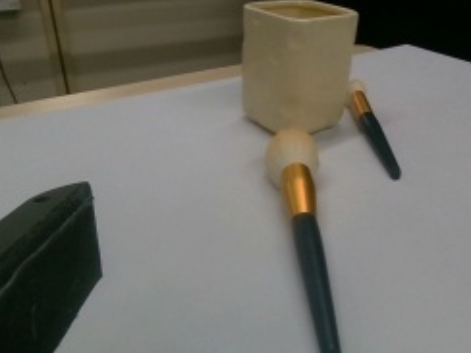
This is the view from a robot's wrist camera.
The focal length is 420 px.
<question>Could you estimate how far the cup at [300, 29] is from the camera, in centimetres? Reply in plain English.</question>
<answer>Seen from the camera, the cup at [300, 29] lies at a depth of 33.1 centimetres.</answer>
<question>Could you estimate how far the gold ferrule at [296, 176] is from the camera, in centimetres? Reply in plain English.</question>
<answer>Seen from the camera, the gold ferrule at [296, 176] lies at a depth of 28.3 centimetres.</answer>
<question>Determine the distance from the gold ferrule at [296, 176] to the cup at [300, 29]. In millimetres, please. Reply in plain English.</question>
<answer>In the real scene, the gold ferrule at [296, 176] and the cup at [300, 29] are separated by 125 millimetres, point to point.</answer>
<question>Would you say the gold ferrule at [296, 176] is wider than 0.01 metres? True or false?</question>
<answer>true</answer>
